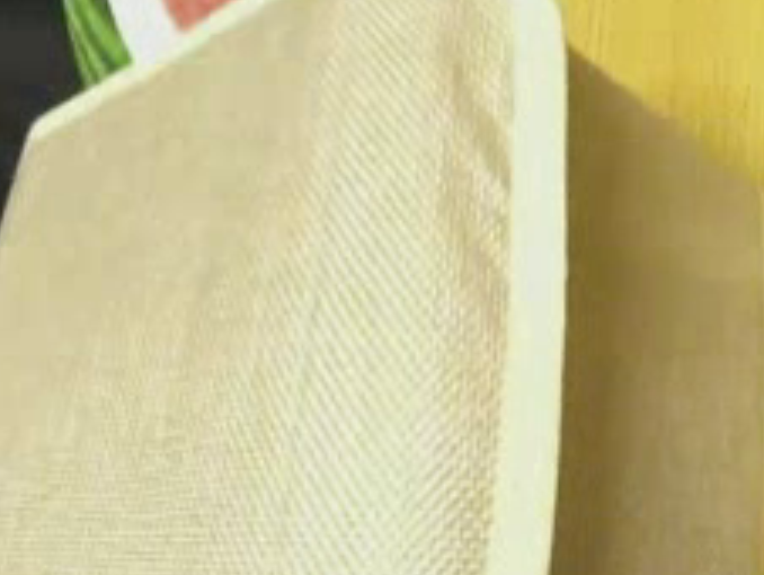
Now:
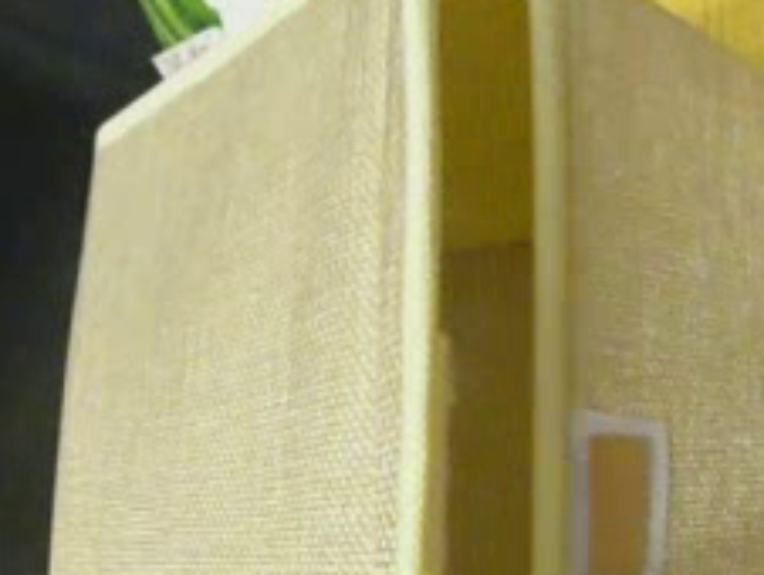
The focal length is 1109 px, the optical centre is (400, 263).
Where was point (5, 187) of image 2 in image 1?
out of view
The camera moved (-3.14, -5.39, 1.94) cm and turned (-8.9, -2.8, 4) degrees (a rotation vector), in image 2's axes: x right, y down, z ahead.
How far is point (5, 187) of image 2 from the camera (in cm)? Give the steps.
Match in image 1: out of view, so can't triangulate
Estimated depth ≈ 111.3 cm
